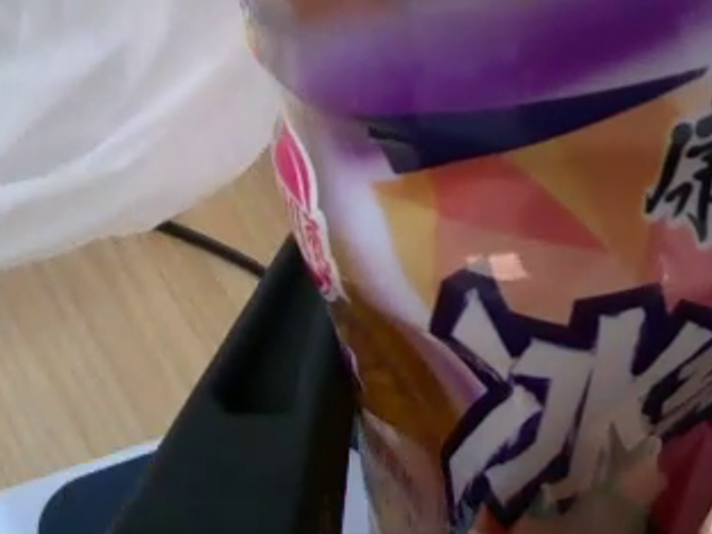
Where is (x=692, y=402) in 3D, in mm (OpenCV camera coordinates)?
(35, 14, 74)

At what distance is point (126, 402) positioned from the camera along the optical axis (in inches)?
9.98

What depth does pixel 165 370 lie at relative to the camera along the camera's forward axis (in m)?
0.27

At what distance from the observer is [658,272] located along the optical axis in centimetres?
6.2

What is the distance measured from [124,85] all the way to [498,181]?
159 mm

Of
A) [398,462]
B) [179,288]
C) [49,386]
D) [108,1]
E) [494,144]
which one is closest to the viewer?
[494,144]

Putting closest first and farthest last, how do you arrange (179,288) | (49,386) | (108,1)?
(108,1)
(49,386)
(179,288)

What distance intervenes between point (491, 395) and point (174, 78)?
0.16 m

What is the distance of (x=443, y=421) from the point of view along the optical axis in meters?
0.08

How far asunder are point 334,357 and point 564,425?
1.16 inches

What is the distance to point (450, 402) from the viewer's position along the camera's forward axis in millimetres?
76

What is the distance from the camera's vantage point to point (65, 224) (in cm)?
21.2

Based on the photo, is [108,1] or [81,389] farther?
[81,389]

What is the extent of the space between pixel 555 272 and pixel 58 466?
0.20m

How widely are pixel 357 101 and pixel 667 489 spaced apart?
56 mm

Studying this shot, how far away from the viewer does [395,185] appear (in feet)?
0.21

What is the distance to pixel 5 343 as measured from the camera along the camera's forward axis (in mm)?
248

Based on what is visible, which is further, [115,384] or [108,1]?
[115,384]

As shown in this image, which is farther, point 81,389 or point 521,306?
point 81,389

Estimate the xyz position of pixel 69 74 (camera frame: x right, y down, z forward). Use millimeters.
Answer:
(-65, -45, 181)

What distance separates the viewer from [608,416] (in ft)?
0.24

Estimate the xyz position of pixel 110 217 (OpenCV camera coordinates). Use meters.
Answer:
(-0.068, -0.014, 0.224)

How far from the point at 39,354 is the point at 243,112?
98mm
